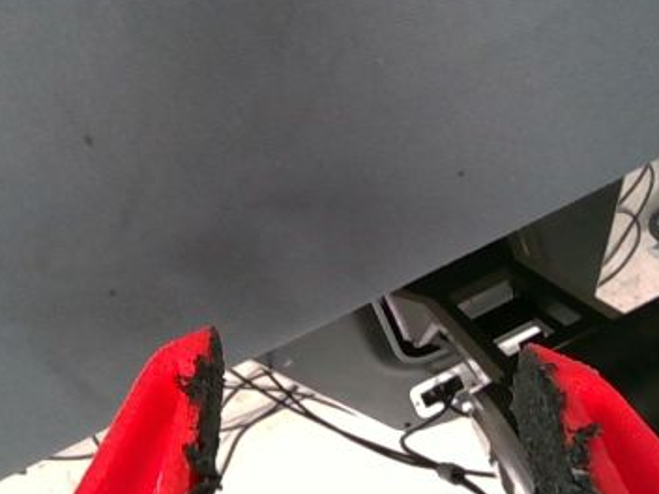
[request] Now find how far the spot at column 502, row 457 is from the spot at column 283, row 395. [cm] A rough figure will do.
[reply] 51 cm
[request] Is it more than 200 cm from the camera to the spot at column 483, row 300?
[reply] no
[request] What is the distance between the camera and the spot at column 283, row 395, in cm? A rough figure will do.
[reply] 102 cm
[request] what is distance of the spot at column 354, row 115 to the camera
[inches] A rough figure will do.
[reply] 8 in
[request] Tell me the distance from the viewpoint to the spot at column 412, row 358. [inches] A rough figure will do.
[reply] 37 in
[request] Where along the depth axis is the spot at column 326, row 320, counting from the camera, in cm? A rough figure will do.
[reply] 22 cm
